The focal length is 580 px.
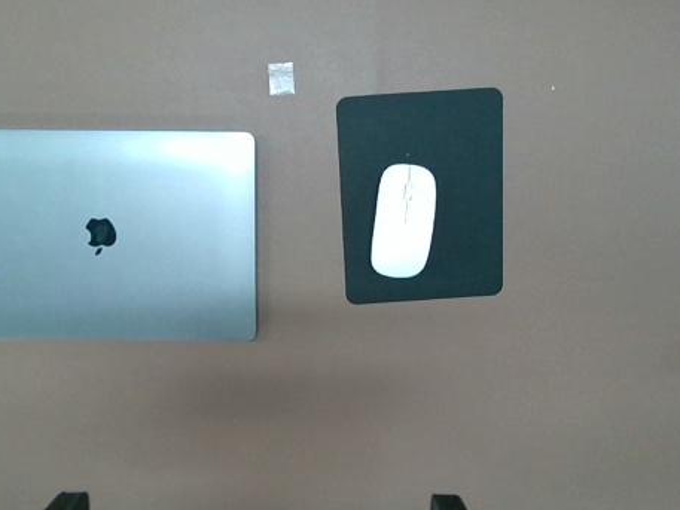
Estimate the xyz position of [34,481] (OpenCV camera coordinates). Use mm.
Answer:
(-341, 253, 604)

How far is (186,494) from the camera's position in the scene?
620 millimetres

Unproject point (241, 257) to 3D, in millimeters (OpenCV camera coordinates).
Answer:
(-100, 3, 579)

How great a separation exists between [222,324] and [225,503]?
211 mm

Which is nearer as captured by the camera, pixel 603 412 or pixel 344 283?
pixel 344 283

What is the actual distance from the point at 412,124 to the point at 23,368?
1.573 feet

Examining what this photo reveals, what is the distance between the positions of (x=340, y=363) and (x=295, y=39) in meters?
0.329

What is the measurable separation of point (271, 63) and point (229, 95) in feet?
0.167

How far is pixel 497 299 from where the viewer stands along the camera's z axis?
61.5cm

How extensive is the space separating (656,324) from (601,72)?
0.269 metres

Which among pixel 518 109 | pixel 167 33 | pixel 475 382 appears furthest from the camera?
pixel 475 382

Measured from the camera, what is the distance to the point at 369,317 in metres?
0.607

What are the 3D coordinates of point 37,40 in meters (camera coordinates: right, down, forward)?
(-0.290, -0.206, 0.544)

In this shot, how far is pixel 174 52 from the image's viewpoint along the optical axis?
55.5cm

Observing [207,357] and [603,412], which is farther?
[603,412]

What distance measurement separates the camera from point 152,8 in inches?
21.59

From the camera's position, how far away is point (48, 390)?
1.940 ft

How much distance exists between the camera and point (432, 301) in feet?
2.002

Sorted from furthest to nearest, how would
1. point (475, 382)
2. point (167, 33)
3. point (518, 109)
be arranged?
point (475, 382) → point (518, 109) → point (167, 33)

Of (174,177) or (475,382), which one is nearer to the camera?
(174,177)

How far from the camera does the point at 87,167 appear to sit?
55.4 centimetres

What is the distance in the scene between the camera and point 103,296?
1.880 feet

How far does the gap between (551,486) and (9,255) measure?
25.05 inches
